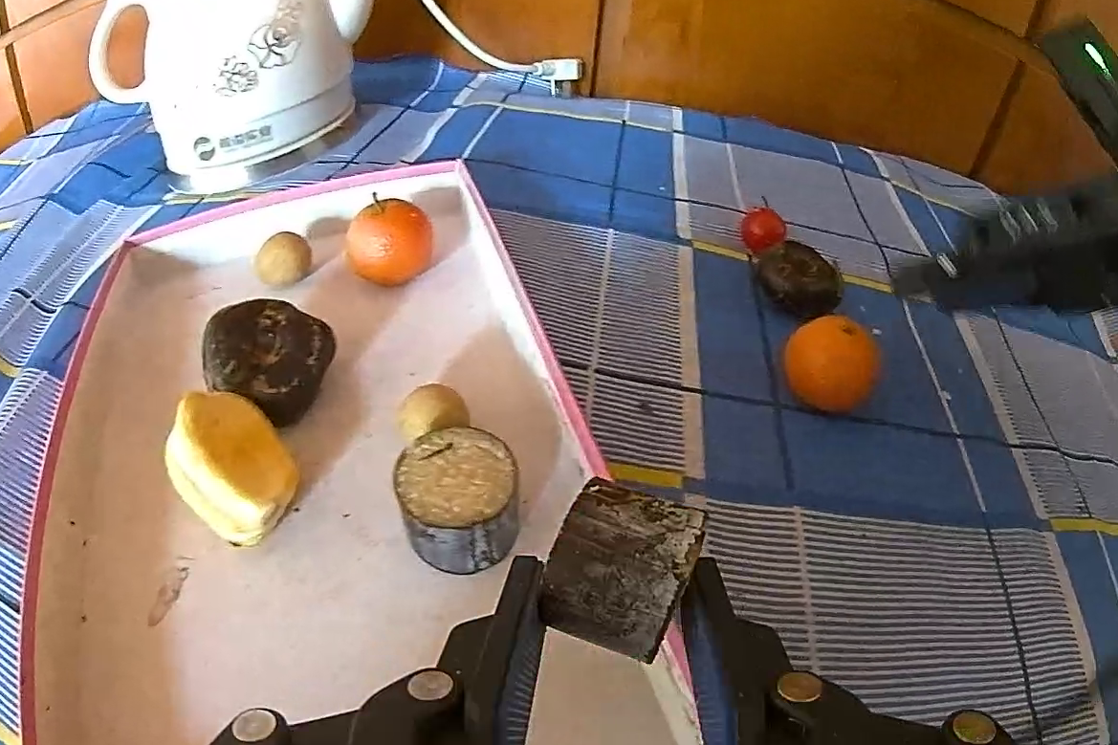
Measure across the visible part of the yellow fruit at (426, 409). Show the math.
Physical span ≈ 2.2 cm
Edges: (397, 419), (462, 399)
Span in the image = √((462 - 397)² + (419 - 399)²) = 68 px
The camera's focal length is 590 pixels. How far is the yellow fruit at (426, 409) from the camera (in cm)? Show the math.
Distance from the camera = focal length · physical span / span in the image = 590 · 2.2 / 68 = 19.1 cm
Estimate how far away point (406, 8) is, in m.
0.393
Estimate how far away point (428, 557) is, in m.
0.160
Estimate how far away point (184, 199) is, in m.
0.291
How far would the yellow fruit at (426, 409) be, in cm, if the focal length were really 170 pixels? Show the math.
Distance from the camera = focal length · physical span / span in the image = 170 · 2.2 / 68 = 5.5 cm
